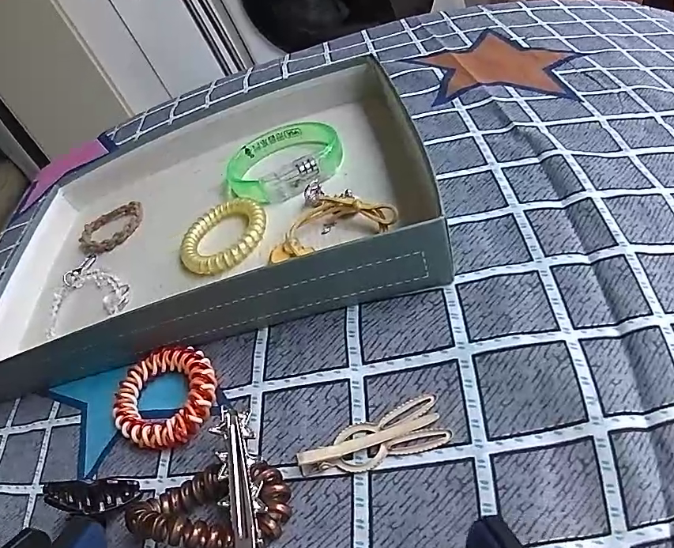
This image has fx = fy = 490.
Q: the depth at the long silver hair clip at (240, 500)?
A: 145mm, roughly.
Q: The surface at (32, 502) — depth?
A: Its depth is about 190mm.
Q: Range to the pale gold clip at (377, 438)?
A: The depth is 164mm.
Q: Quick check: how far is the surface at (323, 212) from the long silver hair clip at (240, 500)?
A: Just about 153mm.
Q: Compute the depth of the grey-green shallow tray at (361, 294) in camera coordinates.
A: 209mm from the camera.
Q: What distance separates the surface at (361, 424) from the camera?
A: Somewhere near 172mm.
Q: Looking at this photo, is the surface at (295, 43) farther from the camera than the surface at (532, 398)? Write 1 for yes and 0 for no.
A: 1
